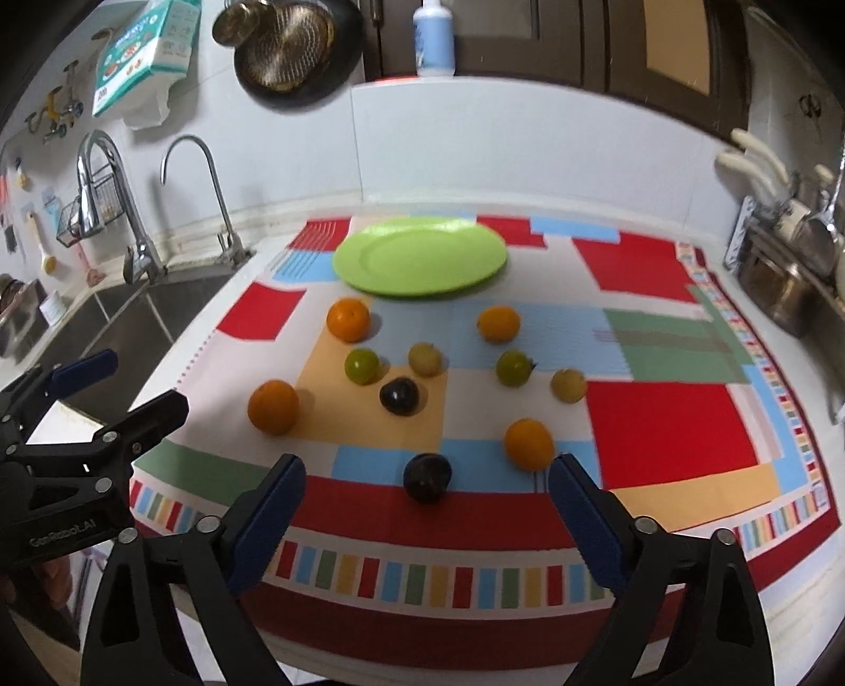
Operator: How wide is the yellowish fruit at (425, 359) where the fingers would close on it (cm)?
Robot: 2.9 cm
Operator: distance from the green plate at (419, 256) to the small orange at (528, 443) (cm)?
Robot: 29.4 cm
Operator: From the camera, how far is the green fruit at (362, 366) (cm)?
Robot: 24.7 cm
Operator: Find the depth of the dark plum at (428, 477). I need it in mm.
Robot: 178 mm
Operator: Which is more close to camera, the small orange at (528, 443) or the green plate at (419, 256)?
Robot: the small orange
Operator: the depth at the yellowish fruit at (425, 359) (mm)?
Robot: 250 mm
